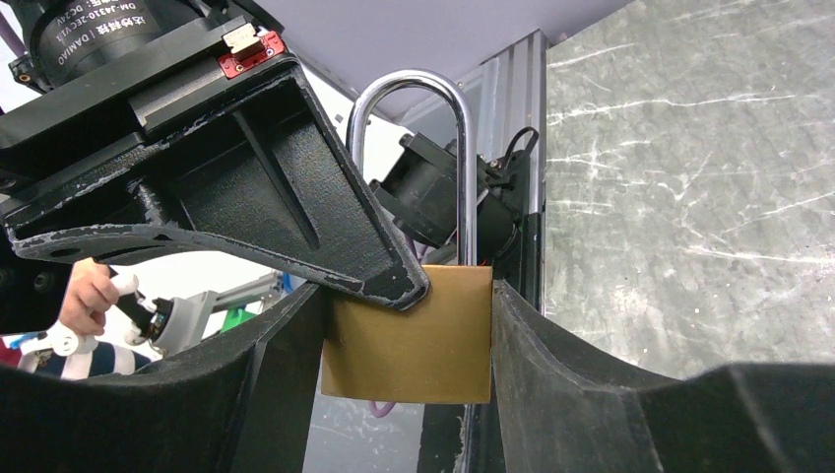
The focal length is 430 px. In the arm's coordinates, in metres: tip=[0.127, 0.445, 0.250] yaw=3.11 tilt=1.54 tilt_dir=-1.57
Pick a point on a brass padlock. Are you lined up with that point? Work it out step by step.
Brass padlock: at (410, 355)
Where the gripper would land if it went straight down: (408, 288)
Offset right in the image ~ -0.001 m
Offset up in the image ~ -0.022 m
Image right, in the arm's axes = (cos(yaw), sin(yaw)) = (cos(3.11), sin(3.11)) = (-1.000, 0.032)
Image up, in the arm's axes = (-sin(yaw), cos(yaw)) = (-0.032, -1.000)
Move = offset right * image right + offset up * image up = -0.001 * (-1.000, 0.032) + (-0.022) * (-0.032, -1.000) = (0.002, 0.022) m
New position = tip + move = (0.127, 0.445) + (0.002, 0.022) = (0.129, 0.467) m
Distance to move = sqrt(0.002**2 + 0.022**2) = 0.022 m
Lined up (within 0.02 m)? 0.022 >= 0.02, so no
